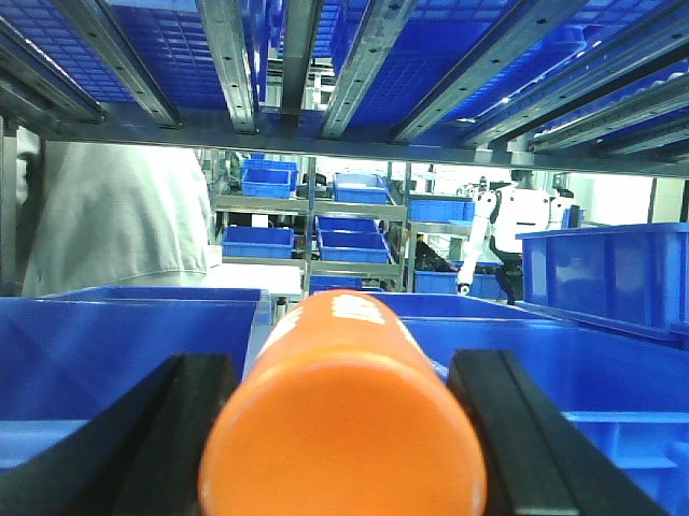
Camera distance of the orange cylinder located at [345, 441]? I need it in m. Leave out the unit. 0.084
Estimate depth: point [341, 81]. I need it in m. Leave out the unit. 0.744
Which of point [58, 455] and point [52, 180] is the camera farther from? point [52, 180]
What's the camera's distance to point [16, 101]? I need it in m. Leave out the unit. 0.866
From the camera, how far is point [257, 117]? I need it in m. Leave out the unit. 1.041
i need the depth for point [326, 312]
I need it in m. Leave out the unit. 0.136
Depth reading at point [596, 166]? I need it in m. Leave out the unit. 1.139
